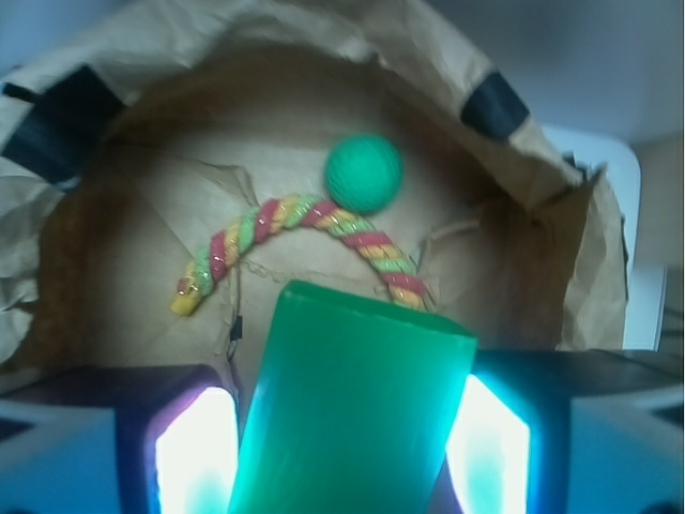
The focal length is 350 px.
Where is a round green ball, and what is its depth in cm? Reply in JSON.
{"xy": [364, 172], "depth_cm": 17.6}
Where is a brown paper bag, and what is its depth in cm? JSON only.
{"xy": [322, 43], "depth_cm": 12.3}
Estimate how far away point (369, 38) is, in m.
0.122
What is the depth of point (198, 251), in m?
0.199
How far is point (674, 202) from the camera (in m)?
0.182
